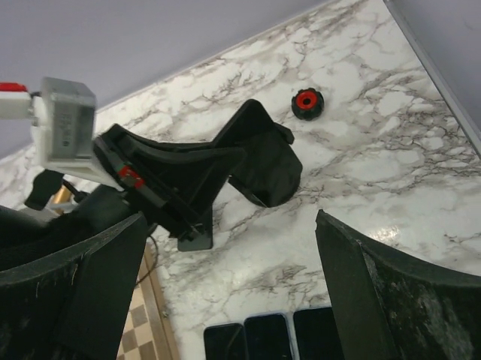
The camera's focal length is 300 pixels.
Input: Would the fingers be to the left of the red-and-black knob @ <308, 103> in this picture?
Output: Yep.
Input: Seen in this image, does the gripper lie left or right of the glossy black phone @ <224, 340>?
Output: Right.
Input: In image coordinates, must the red-and-black knob @ <308, 103> move up or down to reach the glossy black phone @ <224, 340>?
Output: Down.
